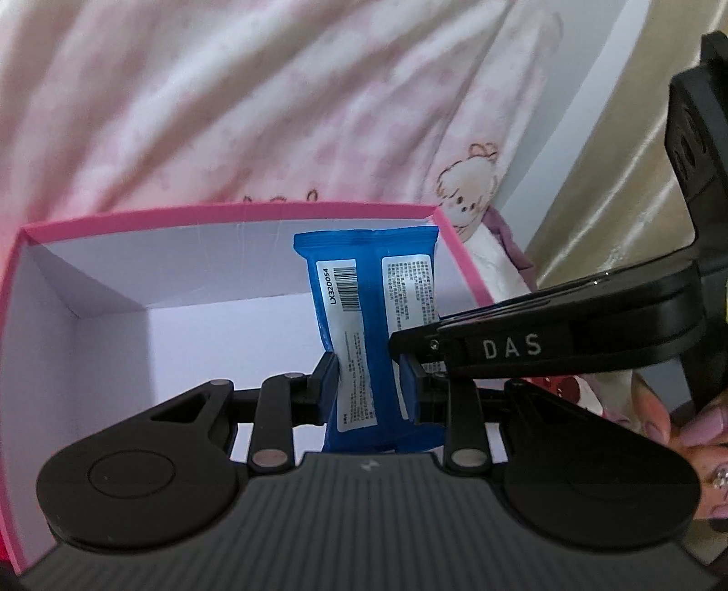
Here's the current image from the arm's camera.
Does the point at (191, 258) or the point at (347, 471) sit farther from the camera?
The point at (191, 258).

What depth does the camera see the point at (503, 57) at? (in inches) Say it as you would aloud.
Ten inches.

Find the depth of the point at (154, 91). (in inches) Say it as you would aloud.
Six inches.

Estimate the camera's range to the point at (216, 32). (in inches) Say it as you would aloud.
Six inches.

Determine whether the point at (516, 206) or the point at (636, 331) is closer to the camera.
The point at (636, 331).

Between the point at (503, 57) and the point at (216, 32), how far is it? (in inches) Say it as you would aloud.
Ten inches.

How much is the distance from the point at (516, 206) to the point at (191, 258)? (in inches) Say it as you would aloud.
Thirty-four inches.

